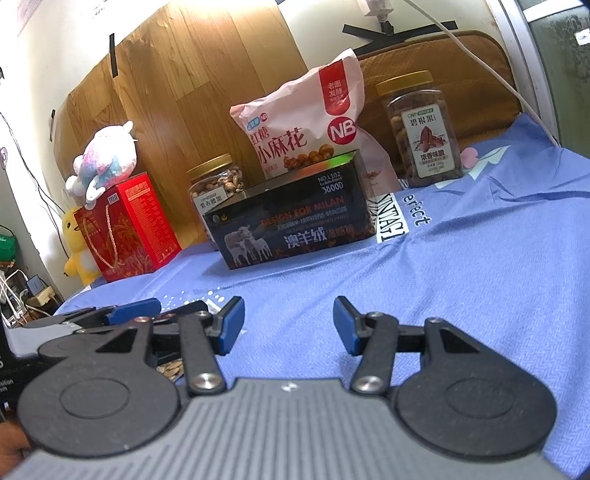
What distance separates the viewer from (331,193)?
0.284m

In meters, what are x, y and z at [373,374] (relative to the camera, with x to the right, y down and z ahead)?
(0.021, 0.034, 0.059)

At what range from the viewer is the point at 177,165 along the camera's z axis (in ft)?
1.825

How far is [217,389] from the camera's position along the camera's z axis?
5.5 centimetres

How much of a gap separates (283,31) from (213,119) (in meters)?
0.221

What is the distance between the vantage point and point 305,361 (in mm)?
165

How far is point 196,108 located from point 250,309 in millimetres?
433

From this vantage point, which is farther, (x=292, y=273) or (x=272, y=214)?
(x=272, y=214)

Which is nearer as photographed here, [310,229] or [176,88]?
[310,229]

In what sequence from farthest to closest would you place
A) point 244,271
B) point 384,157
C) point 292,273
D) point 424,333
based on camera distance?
point 384,157 → point 244,271 → point 292,273 → point 424,333

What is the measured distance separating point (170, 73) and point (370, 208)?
1.600 feet

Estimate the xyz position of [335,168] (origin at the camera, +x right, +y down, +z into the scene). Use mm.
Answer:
(48, -71, 273)

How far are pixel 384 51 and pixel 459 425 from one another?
51.0cm

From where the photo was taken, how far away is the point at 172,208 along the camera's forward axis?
1.965ft

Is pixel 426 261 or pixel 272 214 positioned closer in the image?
pixel 426 261

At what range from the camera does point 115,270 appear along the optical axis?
547 mm

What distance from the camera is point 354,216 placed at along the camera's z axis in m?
0.288

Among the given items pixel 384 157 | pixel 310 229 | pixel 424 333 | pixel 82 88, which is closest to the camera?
pixel 424 333

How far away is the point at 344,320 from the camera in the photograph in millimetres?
109

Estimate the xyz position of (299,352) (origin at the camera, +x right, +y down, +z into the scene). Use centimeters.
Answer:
(0.8, 7.8, 17.5)

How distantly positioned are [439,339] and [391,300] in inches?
4.48

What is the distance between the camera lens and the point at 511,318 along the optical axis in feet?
0.380

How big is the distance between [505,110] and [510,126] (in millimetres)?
31
